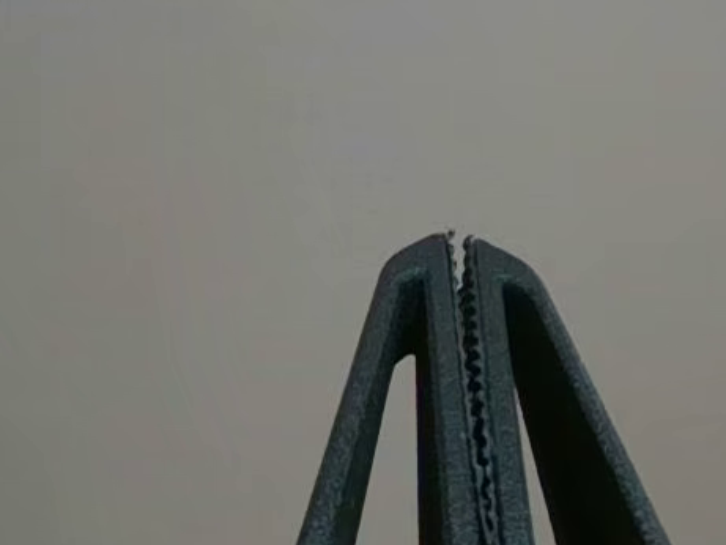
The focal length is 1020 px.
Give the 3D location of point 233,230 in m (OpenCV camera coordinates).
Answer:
(-0.069, -0.022, 0.544)

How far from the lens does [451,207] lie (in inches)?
20.97

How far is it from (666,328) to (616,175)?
93 mm

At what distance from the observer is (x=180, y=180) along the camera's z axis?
53.5cm

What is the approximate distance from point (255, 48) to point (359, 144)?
7.0cm

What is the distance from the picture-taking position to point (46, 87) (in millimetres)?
519

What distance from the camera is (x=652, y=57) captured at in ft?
1.64

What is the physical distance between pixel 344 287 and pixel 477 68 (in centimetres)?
13.6

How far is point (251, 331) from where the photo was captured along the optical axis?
565 millimetres

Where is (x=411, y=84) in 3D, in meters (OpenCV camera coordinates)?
(0.024, -0.093, 0.511)

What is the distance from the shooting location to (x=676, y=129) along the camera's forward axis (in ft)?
1.68

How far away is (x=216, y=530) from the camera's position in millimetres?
618

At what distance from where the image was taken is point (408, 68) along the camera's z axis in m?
0.51

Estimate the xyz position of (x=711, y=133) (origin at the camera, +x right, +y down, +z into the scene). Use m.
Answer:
(0.175, -0.069, 0.512)

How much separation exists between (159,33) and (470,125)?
0.16 meters

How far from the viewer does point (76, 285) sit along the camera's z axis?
0.56 m

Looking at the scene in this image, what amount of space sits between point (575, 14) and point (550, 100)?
42 millimetres

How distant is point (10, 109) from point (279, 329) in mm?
182
